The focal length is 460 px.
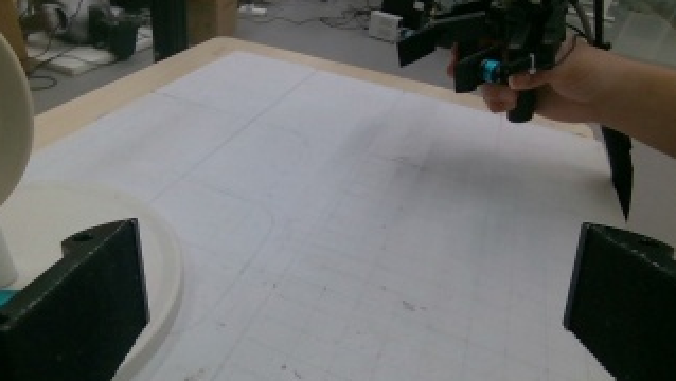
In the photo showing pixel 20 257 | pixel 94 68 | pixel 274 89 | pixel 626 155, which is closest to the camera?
pixel 20 257

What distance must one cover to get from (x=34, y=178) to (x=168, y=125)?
13.8cm

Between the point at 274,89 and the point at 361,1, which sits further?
the point at 361,1

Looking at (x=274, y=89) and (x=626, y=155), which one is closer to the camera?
(x=626, y=155)

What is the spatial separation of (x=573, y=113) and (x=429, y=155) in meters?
0.138

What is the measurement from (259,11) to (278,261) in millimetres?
3146

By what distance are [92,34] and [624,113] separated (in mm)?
2352

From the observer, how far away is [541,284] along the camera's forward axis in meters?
0.344

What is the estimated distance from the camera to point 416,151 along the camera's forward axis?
49.2 centimetres

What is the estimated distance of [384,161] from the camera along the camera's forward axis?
462 millimetres

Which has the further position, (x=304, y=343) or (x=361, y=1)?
(x=361, y=1)

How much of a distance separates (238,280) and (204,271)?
2.4cm

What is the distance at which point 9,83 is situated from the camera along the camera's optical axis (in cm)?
17.9

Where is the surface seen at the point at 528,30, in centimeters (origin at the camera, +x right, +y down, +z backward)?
(15.2, -12.7, -38.4)

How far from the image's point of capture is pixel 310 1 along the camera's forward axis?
11.865ft

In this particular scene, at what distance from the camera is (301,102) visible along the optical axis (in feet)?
1.821

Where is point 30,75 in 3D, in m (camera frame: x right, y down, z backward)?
(-1.333, -0.502, -1.933)

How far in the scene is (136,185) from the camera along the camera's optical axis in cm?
37.1

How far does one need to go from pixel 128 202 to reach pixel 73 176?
0.074m

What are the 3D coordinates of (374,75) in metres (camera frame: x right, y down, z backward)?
(0.053, -0.175, -0.714)

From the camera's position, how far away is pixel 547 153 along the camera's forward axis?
535mm

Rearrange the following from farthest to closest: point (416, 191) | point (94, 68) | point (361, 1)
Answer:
point (361, 1) → point (94, 68) → point (416, 191)

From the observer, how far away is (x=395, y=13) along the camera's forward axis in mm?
3070
